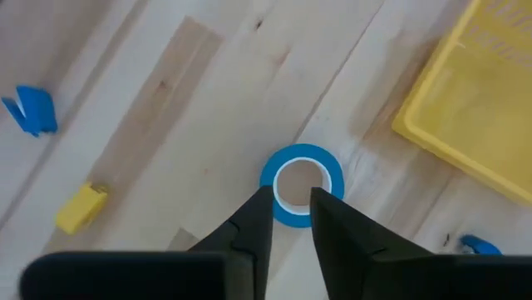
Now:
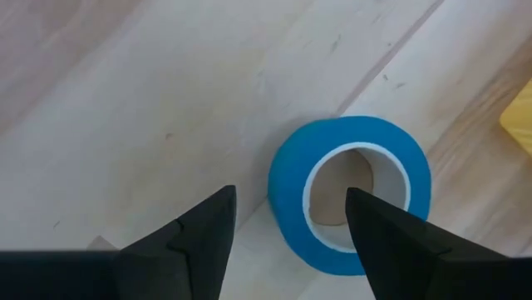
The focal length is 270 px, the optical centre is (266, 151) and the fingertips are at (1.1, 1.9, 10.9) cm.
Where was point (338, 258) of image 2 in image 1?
[292, 218]
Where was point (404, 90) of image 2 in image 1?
[330, 121]
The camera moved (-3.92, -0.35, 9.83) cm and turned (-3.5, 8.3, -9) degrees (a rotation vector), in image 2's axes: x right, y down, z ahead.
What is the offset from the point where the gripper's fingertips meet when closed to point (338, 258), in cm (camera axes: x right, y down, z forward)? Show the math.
Match in image 1: (292, 218)
Lens distortion: small
Corrected for the turn = (292, 218) rotated by (3.5, -8.3, 9) degrees = (243, 201)
Disparity in x = 243 - 338 = -95 px
Pixels from centre = 243 - 266 = -23 px
Depth = (focal length × move right - pixels from centre × move ahead) / disparity = (270 × (-3.92) - (-23) × 9.83) / (-95) = (-1058.4 - (-226.09)) / (-95) = -832.31 / (-95) = 8.8 cm
Right of the camera = (x - centre x) × depth / focal length = (338 - 266) × 8.8 / 270 = 2.3 cm
Down from the camera = (y - centre y) × depth / focal length = (258 - 151) × 8.8 / 270 = 3.5 cm
Offset = (right, down, depth) - fingertips = (2.3, 3.5, 8.8) - (1.1, 1.9, 10.9) = (1.2, 1.6, -2.1) cm
Would the fingertips close on that exact spot? maybe
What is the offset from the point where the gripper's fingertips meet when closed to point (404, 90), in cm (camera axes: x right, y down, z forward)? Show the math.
Match in image 1: (330, 121)
Lens distortion: small
Corrected for the turn = (330, 121) rotated by (3.5, -8.3, 9) degrees = (295, 112)
Disparity in x = 295 - 404 = -109 px
Pixels from centre = 295 - 266 = 29 px
Depth = (focal length × move right - pixels from centre × move ahead) / disparity = (270 × (-3.92) - 29 × 9.83) / (-109) = (-1058.4 - 285.07) / (-109) = -1343.47 / (-109) = 12.3 cm
Right of the camera = (x - centre x) × depth / focal length = (404 - 266) × 12.3 / 270 = 6.3 cm
Down from the camera = (y - centre y) × depth / focal length = (90 - 151) × 12.3 / 270 = -2.8 cm
Offset = (right, down, depth) - fingertips = (6.3, -2.8, 12.3) - (1.1, 1.9, 10.9) = (5.2, -4.7, 1.4) cm
Would the fingertips close on that exact spot? no
